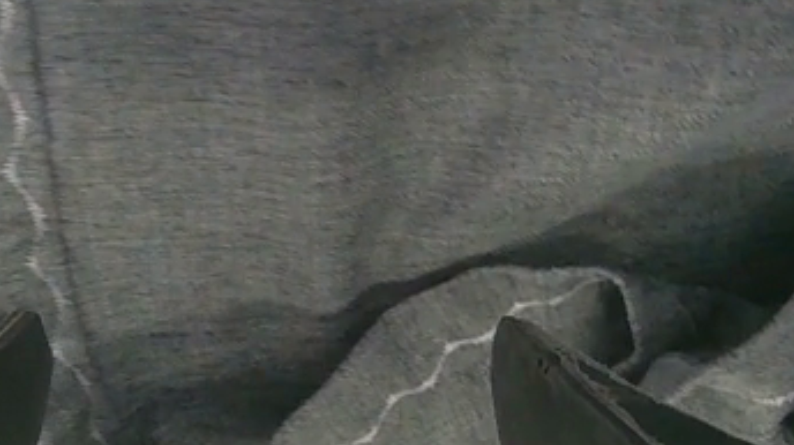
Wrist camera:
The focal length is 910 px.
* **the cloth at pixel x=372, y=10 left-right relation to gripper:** Right
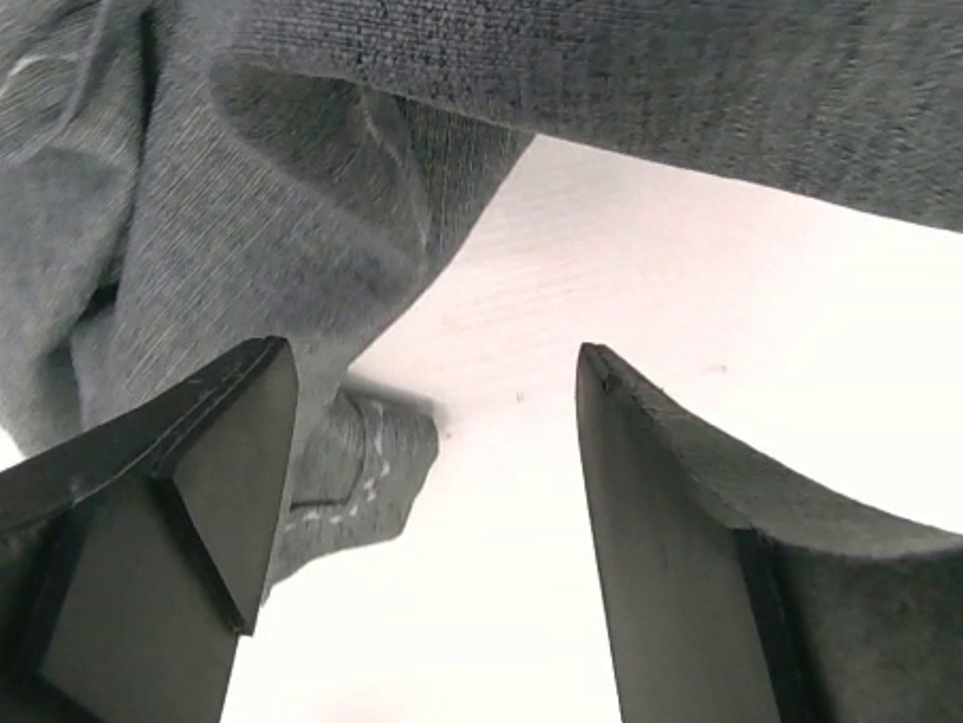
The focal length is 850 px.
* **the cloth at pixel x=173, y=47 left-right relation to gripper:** Left
